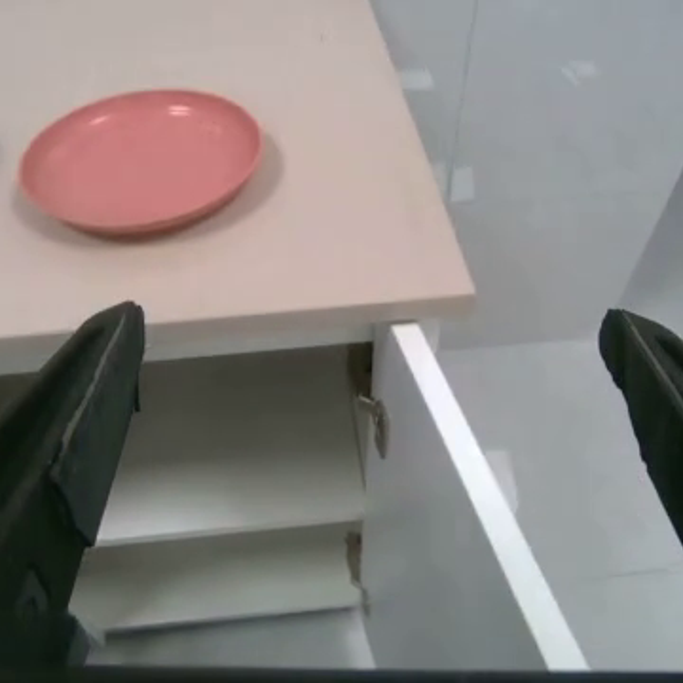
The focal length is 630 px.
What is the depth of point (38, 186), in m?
0.436
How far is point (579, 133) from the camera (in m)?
1.047
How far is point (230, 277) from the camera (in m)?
0.391
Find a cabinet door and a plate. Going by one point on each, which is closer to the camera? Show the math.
Cabinet door: pixel (458, 496), depth ≈ 34.5 cm
Plate: pixel (139, 156), depth ≈ 47.5 cm
Depths: 34.5 < 47.5
Closer: cabinet door
